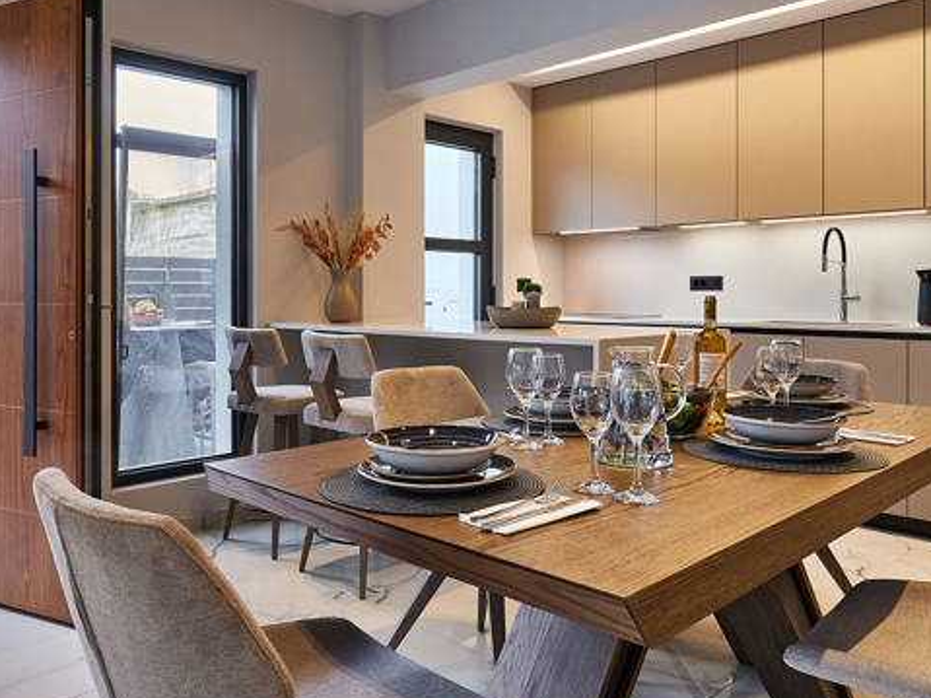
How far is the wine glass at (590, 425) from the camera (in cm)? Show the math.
Edge pixels: (589, 371), (594, 497)
Real size ≈ 20.3 cm
Size in pixels = √((594 − 589)² + (497 − 371)²) = 126 px
Focal length ≈ 800 px
Distance = focal length × real size / size in pixels = 800 × 20.3 / 126 = 128.9 cm
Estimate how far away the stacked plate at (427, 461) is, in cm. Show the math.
Edge pixels: (358, 471), (514, 463)
Real size ≈ 24.6 cm
Size in pixels = √((514 − 358)² + (471 − 463)²) = 156 px
Distance = focal length × real size / size in pixels = 800 × 24.6 / 156 = 126.2 cm
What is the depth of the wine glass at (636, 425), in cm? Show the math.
Edge pixels: (636, 365), (636, 505)
Real size ≈ 21.2 cm
Size in pixels = 505 − 365 = 140 px
Distance = focal length × real size / size in pixels = 800 × 21.2 / 140 = 121.1 cm
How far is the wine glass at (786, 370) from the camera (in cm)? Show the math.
Edge pixels: (782, 337), (788, 403)
Real size ≈ 14.8 cm
Size in pixels = √((788 − 782)² + (403 − 337)²) = 66 px
Distance = focal length × real size / size in pixels = 800 × 14.8 / 66 = 179.4 cm
